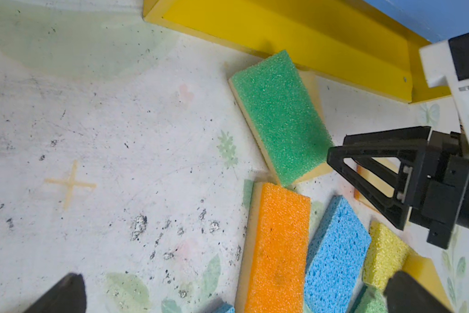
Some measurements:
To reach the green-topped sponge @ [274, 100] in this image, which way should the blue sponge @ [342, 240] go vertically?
Up.
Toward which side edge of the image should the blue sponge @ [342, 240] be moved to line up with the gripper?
Left.
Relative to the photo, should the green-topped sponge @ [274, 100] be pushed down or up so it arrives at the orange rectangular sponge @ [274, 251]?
Down.
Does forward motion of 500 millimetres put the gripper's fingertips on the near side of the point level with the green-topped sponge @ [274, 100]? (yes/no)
No.
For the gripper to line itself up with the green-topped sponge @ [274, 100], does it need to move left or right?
Right.
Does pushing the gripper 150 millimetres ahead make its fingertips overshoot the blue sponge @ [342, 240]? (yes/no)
No.
